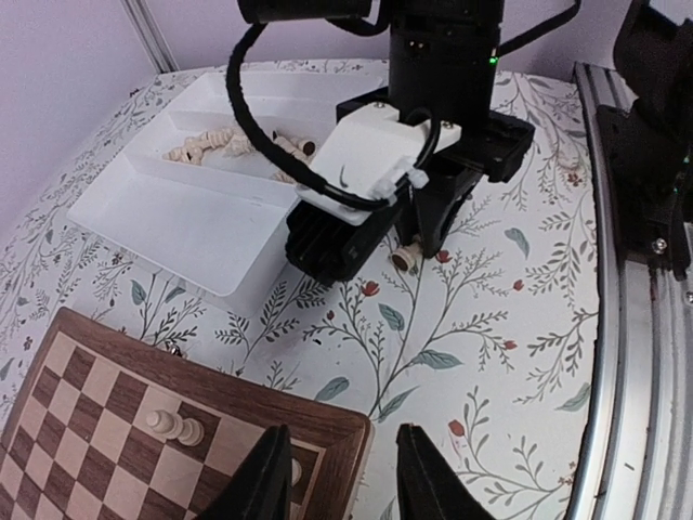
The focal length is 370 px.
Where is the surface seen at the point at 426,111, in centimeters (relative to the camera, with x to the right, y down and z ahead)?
(4.0, -6.8, 16.4)

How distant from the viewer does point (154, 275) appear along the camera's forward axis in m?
0.29

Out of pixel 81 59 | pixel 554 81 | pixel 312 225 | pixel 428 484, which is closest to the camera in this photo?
pixel 428 484

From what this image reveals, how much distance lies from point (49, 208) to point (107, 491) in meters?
0.42

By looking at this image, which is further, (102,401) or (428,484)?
(102,401)

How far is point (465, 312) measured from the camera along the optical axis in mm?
227

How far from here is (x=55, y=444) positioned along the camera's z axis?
0.19 m

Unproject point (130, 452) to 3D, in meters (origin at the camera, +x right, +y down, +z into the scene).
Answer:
(-0.134, 0.124, 0.183)

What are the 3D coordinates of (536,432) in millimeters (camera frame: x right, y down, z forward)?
(110, 102, 175)

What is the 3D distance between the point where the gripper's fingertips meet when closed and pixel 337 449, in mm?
91

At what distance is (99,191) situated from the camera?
35.3 centimetres

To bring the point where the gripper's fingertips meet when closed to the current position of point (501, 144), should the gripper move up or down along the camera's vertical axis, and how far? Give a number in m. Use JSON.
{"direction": "up", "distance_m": 0.105}

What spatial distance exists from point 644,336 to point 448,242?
0.16m

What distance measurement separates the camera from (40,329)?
0.29m

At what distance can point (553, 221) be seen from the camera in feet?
0.83

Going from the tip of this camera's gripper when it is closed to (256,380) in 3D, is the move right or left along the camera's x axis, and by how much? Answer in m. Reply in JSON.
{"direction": "left", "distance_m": 0.057}

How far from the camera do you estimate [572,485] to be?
0.15 metres

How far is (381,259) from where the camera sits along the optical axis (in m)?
0.26

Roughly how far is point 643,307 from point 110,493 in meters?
0.37

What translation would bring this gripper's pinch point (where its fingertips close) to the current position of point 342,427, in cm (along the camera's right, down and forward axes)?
(-0.1, 3.8, 8.4)

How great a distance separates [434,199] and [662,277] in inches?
7.67

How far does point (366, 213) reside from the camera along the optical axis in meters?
0.14

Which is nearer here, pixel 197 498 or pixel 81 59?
pixel 197 498

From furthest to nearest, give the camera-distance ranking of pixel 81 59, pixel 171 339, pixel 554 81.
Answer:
pixel 81 59 > pixel 554 81 > pixel 171 339

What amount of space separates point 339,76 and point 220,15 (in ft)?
1.08

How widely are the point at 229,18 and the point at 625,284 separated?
64.6 centimetres

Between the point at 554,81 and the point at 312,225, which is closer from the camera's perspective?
the point at 312,225
